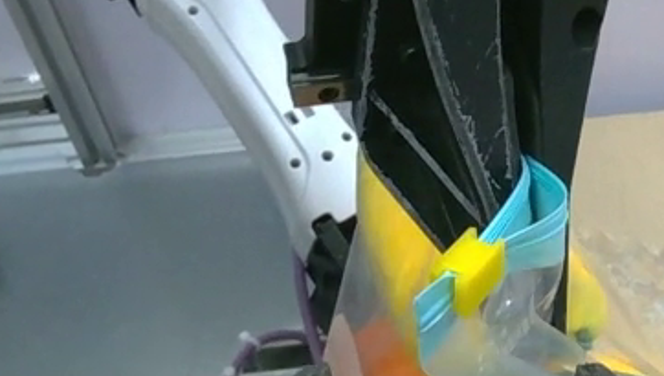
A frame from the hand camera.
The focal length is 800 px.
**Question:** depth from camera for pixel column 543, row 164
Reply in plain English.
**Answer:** The range from the camera to pixel column 543, row 164 is 183 millimeters.

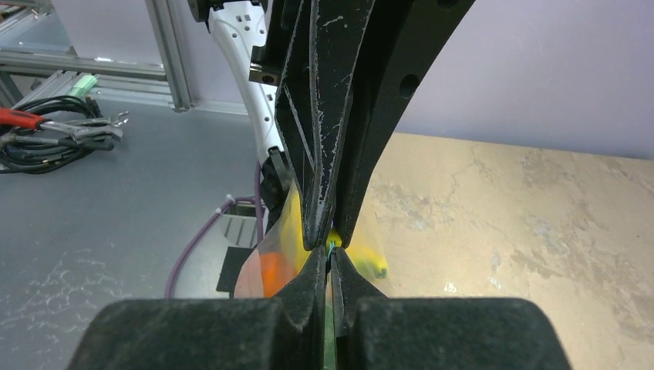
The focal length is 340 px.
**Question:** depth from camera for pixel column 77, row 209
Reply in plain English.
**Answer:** The range from the camera to pixel column 77, row 209 is 482 millimeters.

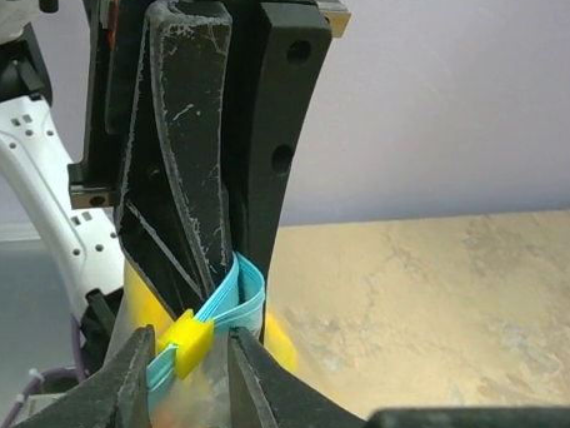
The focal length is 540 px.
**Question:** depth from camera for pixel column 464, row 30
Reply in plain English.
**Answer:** The range from the camera to pixel column 464, row 30 is 677 millimeters.

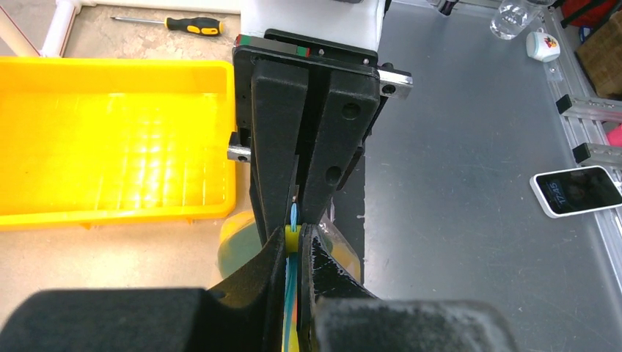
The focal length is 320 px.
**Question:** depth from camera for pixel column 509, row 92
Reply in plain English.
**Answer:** The range from the camera to pixel column 509, row 92 is 618 millimeters.

